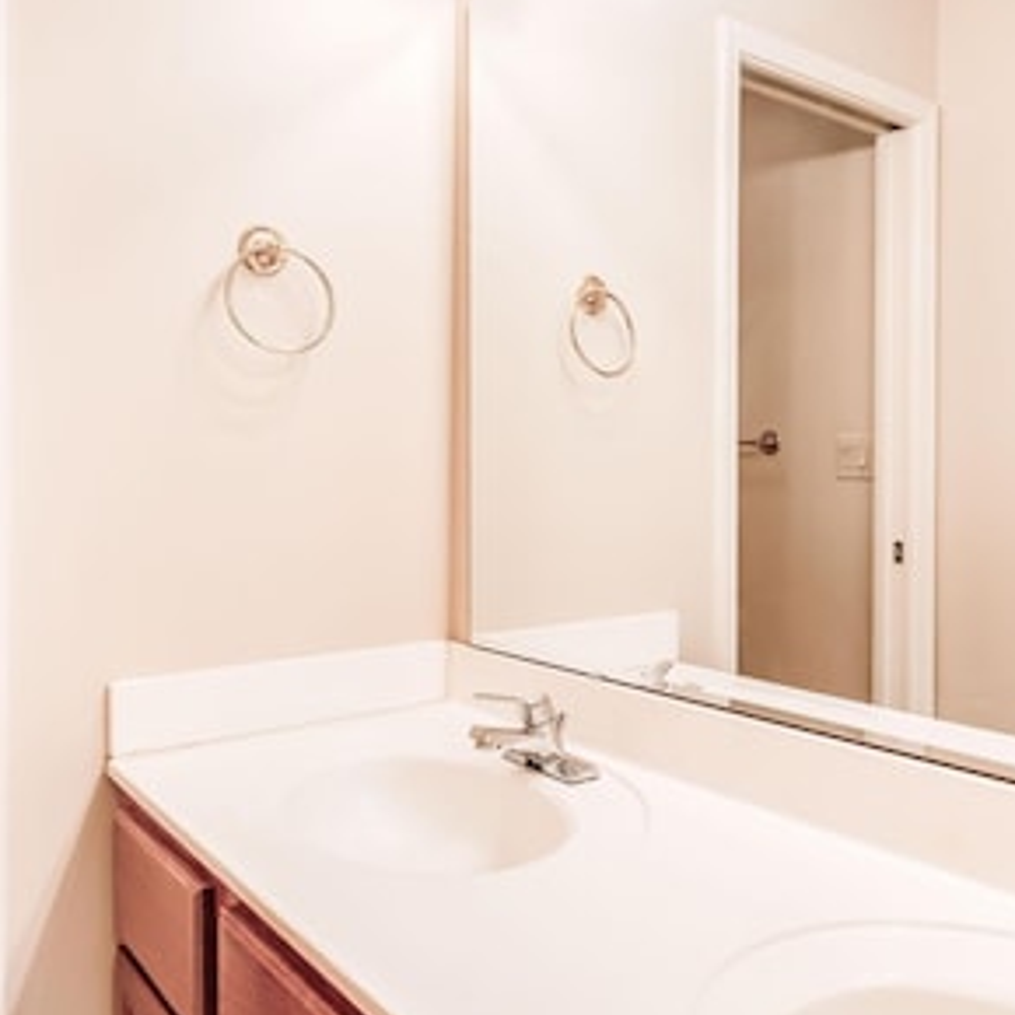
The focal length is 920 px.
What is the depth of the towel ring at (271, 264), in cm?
131.3
